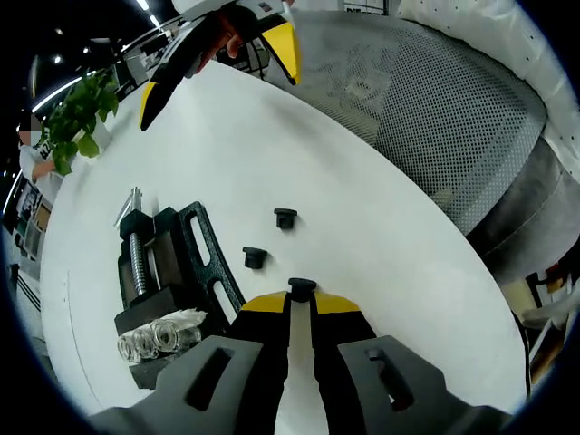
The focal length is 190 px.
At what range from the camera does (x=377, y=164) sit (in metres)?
0.18

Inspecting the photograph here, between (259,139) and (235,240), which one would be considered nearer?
(235,240)

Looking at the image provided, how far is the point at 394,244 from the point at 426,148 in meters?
0.12

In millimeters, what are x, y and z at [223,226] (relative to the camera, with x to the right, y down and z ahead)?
(-67, 14, 163)

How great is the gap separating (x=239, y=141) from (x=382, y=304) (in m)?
0.23

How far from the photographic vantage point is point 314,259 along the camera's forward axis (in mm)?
140

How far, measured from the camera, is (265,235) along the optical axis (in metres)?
0.15

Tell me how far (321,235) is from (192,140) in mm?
236

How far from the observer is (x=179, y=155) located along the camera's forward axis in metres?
0.23

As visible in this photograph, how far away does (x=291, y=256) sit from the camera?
143mm

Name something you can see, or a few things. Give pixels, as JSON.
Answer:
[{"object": "grey mesh chair", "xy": [426, 100]}]

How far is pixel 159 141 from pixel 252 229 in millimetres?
283

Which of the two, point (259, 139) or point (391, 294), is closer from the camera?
point (391, 294)

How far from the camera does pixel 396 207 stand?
0.505 ft

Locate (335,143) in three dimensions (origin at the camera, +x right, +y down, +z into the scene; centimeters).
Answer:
(4.3, -7.5, 20.2)

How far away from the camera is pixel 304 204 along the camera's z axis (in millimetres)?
165

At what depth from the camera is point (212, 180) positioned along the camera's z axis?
19.3 cm

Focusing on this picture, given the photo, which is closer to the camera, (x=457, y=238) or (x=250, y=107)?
(x=457, y=238)
